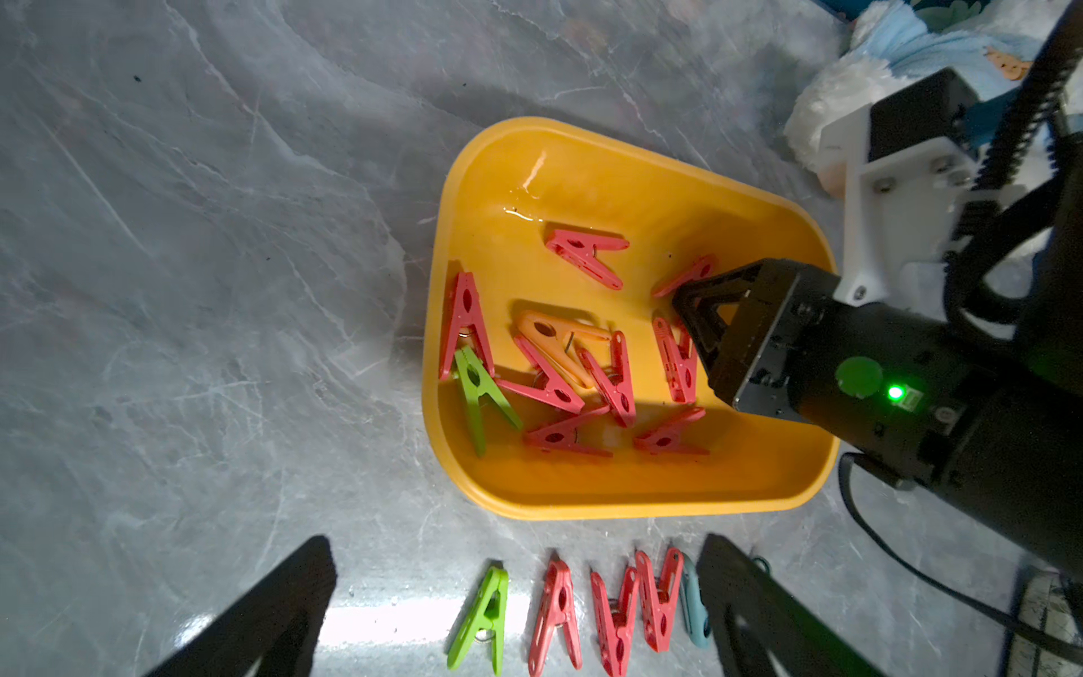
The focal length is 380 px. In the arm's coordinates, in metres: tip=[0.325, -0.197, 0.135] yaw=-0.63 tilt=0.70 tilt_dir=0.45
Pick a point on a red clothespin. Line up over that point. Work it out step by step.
Red clothespin: at (558, 600)
Spot straight below the gripper: (469, 496)
Offset right in the image: about 0.068 m
Offset up in the image: about -0.074 m
Image right, in the arm's axes = (cos(yaw), sin(yaw)) = (cos(-0.63), sin(-0.63)) = (0.808, -0.589)
Image up, in the arm's axes = (-sin(yaw), cos(yaw)) = (0.589, 0.808)
Move = offset right * image right + offset up * image up = 0.068 * (0.808, -0.589) + (-0.074) * (0.589, 0.808) = (0.011, -0.100) m
Goal = tip + move = (0.325, -0.197) + (0.011, -0.100) = (0.336, -0.297) m
Length of the move = sqrt(0.011^2 + (-0.100)^2) = 0.101 m
Already lined up (within 0.02 m)? 0.101 >= 0.02, so no
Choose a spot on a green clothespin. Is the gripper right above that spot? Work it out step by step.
Green clothespin: at (491, 605)
Spot straight below the gripper: (469, 496)
Offset right in the image: about 0.029 m
Offset up in the image: about -0.073 m
Image right, in the arm's axes = (cos(yaw), sin(yaw)) = (cos(-0.63), sin(-0.63)) = (0.808, -0.589)
Image up, in the arm's axes = (-sin(yaw), cos(yaw)) = (0.589, 0.808)
Move = offset right * image right + offset up * image up = 0.029 * (0.808, -0.589) + (-0.073) * (0.589, 0.808) = (-0.020, -0.076) m
Goal = tip + move = (0.325, -0.197) + (-0.020, -0.076) = (0.305, -0.273) m
Length of the move = sqrt((-0.020)^2 + (-0.076)^2) = 0.079 m
Lined up (within 0.02 m)? 0.079 >= 0.02, so no
